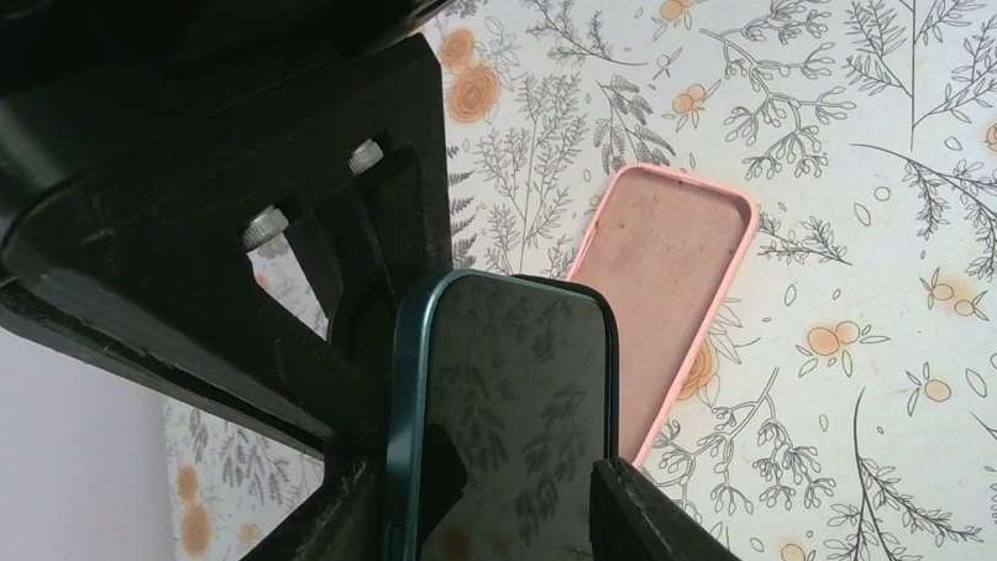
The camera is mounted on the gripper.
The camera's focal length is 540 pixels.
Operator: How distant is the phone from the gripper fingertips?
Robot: 1.3 centimeters
